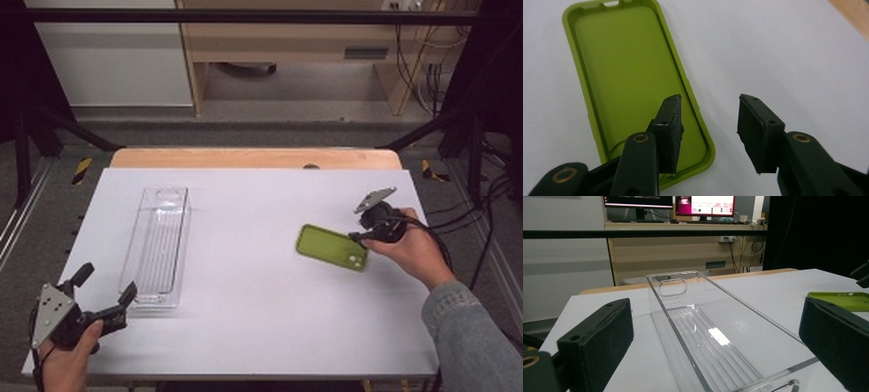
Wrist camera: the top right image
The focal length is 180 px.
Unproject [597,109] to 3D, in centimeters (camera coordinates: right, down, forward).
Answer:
(-7.3, 0.8, 13.1)

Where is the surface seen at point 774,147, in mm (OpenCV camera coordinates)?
(32, 20, 72)

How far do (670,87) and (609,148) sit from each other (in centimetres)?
6.4

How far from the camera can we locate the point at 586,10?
14.2cm

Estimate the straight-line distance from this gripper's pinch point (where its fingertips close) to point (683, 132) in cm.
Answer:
3.9

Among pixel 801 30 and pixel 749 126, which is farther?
pixel 801 30

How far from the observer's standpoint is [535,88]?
0.421 ft

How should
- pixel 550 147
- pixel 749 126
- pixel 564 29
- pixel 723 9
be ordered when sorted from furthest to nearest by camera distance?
1. pixel 723 9
2. pixel 564 29
3. pixel 550 147
4. pixel 749 126

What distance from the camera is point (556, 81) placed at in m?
0.132

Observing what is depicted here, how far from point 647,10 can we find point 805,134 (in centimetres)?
15.3

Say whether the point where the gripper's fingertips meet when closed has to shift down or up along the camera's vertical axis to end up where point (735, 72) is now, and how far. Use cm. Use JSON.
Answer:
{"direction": "up", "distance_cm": 3.0}

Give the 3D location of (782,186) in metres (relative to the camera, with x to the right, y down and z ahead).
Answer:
(0.034, 0.035, 0.069)

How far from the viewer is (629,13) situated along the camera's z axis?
0.153m

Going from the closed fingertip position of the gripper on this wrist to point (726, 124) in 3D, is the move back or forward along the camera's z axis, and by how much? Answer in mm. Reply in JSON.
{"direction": "forward", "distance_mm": 40}

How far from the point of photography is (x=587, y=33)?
14.2 centimetres

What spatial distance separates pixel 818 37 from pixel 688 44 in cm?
15.2

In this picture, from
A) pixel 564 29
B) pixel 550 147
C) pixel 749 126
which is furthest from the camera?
pixel 564 29

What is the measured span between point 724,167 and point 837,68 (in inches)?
6.58

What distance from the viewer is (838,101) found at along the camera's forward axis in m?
0.182

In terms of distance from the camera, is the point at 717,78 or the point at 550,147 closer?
the point at 550,147

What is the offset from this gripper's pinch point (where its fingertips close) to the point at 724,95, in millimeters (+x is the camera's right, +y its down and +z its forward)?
(17, -9, 46)

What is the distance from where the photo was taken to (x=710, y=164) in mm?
132

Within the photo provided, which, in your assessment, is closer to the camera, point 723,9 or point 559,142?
point 559,142

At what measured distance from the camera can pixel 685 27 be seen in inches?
6.57

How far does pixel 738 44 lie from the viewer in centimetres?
17.5

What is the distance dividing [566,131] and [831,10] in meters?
0.303

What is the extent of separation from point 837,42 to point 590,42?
257mm
